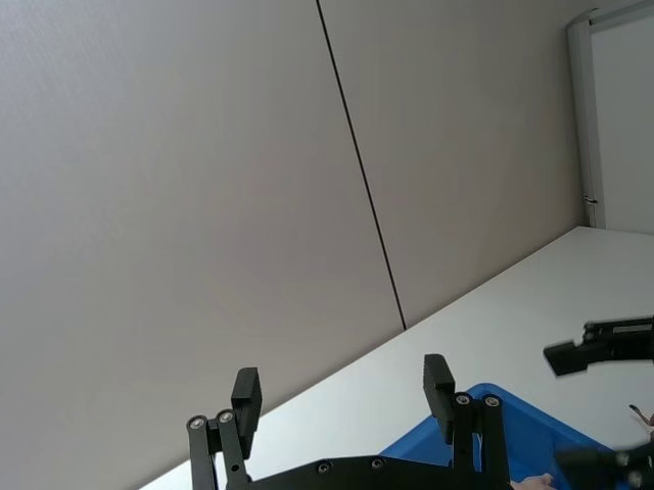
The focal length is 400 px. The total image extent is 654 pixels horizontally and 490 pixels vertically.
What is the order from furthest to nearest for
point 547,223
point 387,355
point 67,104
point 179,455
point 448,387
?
point 547,223, point 387,355, point 179,455, point 67,104, point 448,387

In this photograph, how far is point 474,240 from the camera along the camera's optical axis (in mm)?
648

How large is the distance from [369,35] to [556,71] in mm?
366

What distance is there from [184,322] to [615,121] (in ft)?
2.30

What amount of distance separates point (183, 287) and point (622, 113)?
688 mm

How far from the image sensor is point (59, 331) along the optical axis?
1.302 ft

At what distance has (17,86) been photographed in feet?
1.17

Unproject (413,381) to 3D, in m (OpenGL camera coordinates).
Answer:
(0.104, -0.174, -0.492)

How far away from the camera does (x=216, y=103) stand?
1.440 feet

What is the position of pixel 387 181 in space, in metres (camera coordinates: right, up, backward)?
(0.081, 0.080, -0.556)

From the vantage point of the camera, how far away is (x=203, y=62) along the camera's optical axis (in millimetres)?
427

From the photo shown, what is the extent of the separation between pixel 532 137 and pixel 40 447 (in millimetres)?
784

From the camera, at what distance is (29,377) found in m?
0.39

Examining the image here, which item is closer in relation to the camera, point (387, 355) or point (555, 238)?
point (387, 355)

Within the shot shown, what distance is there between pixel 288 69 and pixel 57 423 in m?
0.45

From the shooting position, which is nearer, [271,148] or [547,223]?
[271,148]

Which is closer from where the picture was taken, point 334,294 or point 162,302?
point 162,302

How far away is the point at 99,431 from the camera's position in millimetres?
426

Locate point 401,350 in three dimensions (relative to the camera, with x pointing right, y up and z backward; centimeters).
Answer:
(10.0, -15.4, -55.4)

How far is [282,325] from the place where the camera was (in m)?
0.51

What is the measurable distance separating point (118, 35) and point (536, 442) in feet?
1.71

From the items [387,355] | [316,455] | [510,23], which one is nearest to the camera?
[316,455]

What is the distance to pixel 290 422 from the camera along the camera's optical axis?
47.8 cm
